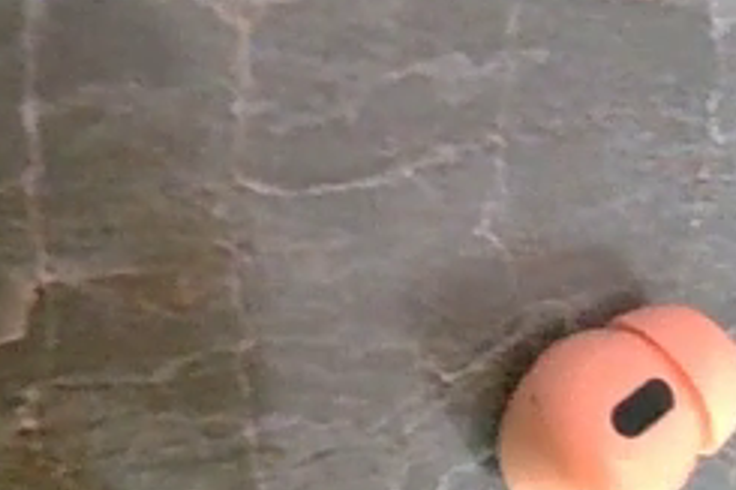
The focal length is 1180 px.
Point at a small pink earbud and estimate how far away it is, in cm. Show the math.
Pixel: (623, 404)
Edge pixels: (515, 396), (691, 465)
Span in pixels = sqrt((691 - 515)^2 + (465 - 396)^2) = 189 px
Physical span: about 1.6 cm
Depth = focal length * physical span / span in pixels = 1180 * 1.6 / 189 = 10.0 cm
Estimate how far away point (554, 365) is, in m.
0.10
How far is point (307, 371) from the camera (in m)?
0.09
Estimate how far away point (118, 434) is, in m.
0.09
